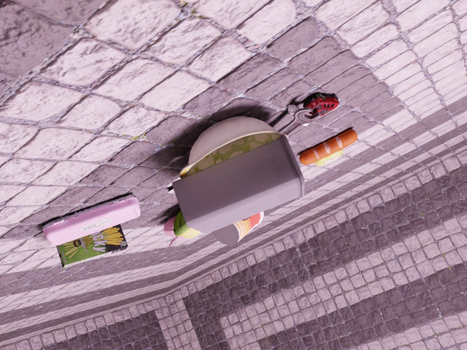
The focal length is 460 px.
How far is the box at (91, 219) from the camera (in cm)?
98.1
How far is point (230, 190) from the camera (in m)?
0.837
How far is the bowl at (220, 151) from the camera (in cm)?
85.7
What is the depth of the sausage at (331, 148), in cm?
122.8
